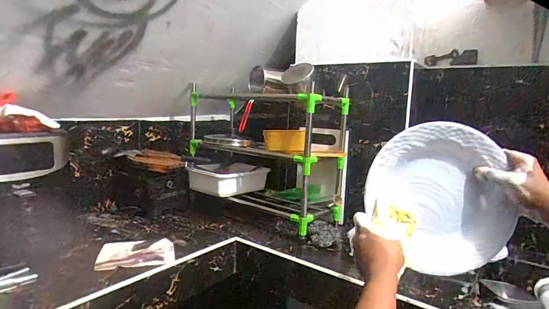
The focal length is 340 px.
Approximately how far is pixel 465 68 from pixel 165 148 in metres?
1.228

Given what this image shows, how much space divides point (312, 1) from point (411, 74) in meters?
0.499

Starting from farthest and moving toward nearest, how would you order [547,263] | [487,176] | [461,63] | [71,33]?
[461,63] → [547,263] → [71,33] → [487,176]

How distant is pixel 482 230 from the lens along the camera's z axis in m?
0.595

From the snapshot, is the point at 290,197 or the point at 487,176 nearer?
the point at 487,176

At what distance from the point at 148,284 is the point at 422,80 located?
42.04 inches

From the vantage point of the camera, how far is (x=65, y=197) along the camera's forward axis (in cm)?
124.4

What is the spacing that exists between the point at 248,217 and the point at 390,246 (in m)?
0.957

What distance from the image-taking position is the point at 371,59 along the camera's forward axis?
1.787 m

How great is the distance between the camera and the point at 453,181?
23.77 inches

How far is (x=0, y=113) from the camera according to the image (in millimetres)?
861

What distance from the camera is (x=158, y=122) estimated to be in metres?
1.486

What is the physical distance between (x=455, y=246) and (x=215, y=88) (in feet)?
4.302

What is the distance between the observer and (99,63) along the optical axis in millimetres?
1072

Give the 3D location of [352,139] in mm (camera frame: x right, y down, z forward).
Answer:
(281, -52, 1224)

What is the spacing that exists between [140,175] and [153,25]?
549 millimetres

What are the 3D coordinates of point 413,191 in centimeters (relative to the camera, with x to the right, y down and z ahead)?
(24.2, 6.4, 59.5)

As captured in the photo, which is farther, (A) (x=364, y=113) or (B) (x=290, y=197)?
(B) (x=290, y=197)

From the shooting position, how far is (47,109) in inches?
43.26

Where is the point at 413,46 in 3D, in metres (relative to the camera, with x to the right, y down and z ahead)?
(0.481, -0.374, 1.187)

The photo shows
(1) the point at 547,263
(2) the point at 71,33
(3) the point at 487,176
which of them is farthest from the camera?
(1) the point at 547,263

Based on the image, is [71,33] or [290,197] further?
[290,197]

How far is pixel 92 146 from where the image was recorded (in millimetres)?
1304
